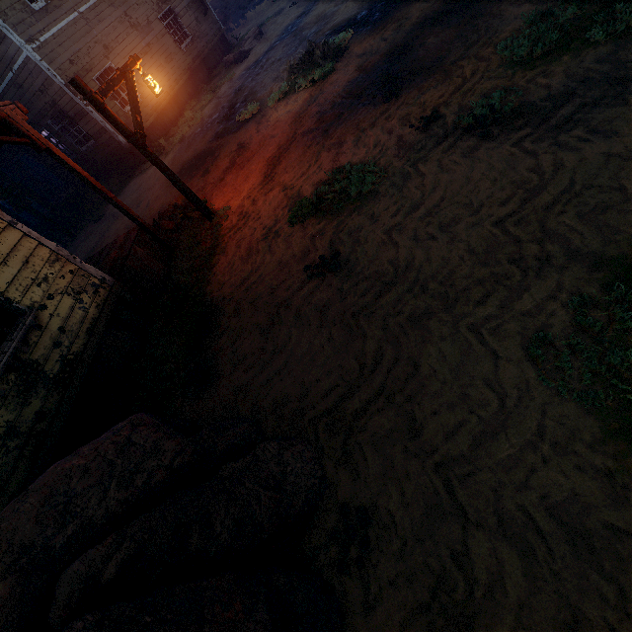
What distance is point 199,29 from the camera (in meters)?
18.3

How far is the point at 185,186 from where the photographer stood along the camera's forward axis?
282 inches

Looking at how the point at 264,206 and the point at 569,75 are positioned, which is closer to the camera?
the point at 569,75

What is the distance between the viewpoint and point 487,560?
2.29 meters

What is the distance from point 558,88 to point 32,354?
8250 millimetres

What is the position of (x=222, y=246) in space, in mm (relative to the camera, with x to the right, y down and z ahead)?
(-2031, -1516, 6879)

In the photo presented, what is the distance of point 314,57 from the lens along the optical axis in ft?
30.6

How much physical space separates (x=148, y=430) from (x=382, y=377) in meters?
2.49

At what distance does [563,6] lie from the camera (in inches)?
203

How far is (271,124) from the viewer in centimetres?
930

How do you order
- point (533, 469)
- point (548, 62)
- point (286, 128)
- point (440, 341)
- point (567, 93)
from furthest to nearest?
point (286, 128), point (548, 62), point (567, 93), point (440, 341), point (533, 469)

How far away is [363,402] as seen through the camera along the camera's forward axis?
3.39 metres

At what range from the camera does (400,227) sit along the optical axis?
14.7 ft

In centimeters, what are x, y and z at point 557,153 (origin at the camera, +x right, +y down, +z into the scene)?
(291, -196, 381)

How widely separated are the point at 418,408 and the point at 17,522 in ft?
11.6

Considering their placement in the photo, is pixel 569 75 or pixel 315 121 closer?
pixel 569 75

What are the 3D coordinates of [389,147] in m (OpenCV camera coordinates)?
(1.31, -3.01, 5.64)

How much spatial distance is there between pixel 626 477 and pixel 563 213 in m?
2.56

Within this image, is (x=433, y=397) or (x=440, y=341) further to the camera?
(x=440, y=341)

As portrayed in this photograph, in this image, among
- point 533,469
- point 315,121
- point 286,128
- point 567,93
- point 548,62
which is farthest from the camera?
point 286,128

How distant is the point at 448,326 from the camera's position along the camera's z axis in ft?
11.0

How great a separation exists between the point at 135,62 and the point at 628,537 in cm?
964

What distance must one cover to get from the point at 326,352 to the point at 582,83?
4.88m
